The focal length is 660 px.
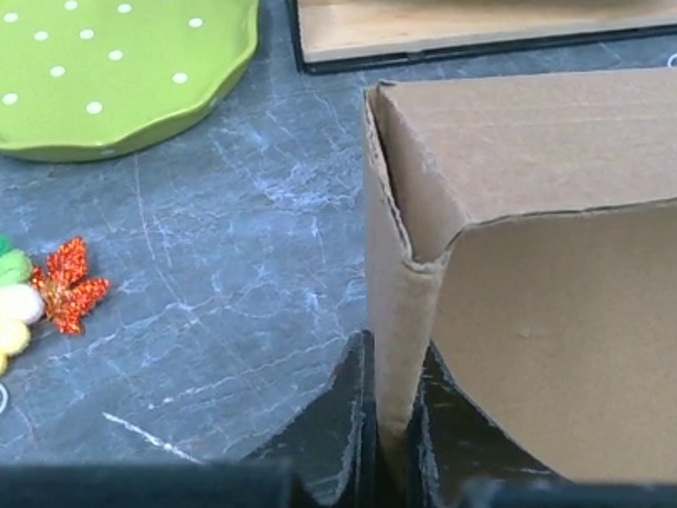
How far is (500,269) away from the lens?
0.155 m

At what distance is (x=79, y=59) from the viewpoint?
1.287 feet

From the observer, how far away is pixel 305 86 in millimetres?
388

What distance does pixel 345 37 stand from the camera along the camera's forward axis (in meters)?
0.389

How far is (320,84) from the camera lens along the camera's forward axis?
0.388 metres

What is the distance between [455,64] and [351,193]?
119 millimetres

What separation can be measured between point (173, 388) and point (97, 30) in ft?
0.775

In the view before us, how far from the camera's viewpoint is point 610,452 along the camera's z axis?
190mm

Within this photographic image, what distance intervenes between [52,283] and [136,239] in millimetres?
43

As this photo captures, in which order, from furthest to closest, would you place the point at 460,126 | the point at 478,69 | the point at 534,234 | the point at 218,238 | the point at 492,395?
the point at 478,69 → the point at 218,238 → the point at 492,395 → the point at 534,234 → the point at 460,126

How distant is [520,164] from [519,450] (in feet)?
0.135

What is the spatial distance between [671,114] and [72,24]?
1.272 ft

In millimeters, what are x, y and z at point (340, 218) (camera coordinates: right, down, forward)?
(1, -18, 333)

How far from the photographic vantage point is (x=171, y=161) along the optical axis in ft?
1.176

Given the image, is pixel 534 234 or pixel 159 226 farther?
pixel 159 226

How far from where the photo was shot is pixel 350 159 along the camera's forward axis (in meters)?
0.354

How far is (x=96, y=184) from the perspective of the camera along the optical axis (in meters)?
0.351

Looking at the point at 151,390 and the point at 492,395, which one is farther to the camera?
the point at 151,390

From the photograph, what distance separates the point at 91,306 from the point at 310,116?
0.155 meters

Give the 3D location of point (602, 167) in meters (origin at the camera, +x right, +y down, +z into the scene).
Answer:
(0.039, -0.013, 0.094)

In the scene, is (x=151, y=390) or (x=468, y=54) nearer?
(x=151, y=390)

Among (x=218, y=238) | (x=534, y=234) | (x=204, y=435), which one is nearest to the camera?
(x=534, y=234)

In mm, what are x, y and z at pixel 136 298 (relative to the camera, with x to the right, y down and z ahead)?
(-92, 21, 311)
